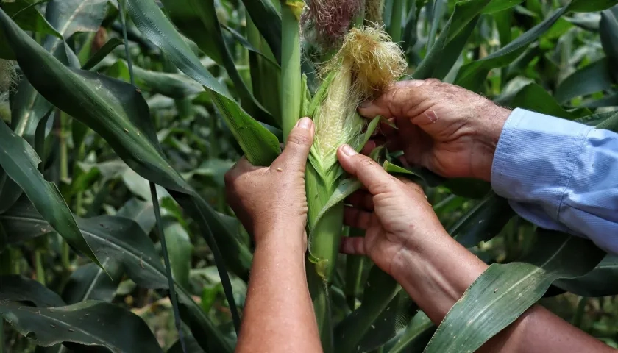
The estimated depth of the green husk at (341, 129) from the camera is 977 millimetres.
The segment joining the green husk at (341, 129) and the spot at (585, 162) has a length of 281 millimetres.
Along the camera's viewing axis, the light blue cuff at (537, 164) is 921 millimetres out.
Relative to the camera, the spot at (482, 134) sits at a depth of 965 millimetres.
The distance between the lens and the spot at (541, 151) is 922 millimetres.
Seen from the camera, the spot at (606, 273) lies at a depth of 1012 millimetres.
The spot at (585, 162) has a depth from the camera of 904 millimetres.
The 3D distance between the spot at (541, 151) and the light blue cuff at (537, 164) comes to 15 millimetres.
